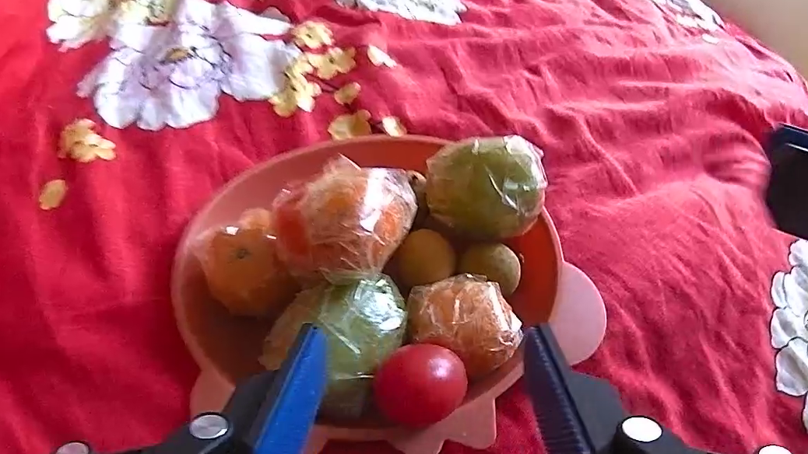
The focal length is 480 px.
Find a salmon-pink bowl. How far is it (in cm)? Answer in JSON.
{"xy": [549, 260], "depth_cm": 19.0}
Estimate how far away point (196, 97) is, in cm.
24.3
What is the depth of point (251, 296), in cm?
16.0
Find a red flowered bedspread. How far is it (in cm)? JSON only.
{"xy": [618, 98], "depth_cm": 29.8}
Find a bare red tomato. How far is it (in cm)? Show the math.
Pixel: (420, 385)
Edges: (381, 414), (458, 356)
Apparent size = sqrt((458 - 381)^2 + (414 - 356)^2) = 96 px
True size: about 3.0 cm
Depth = focal length * true size / apparent size = 480 * 3.0 / 96 = 15.0 cm
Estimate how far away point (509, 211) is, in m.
0.181
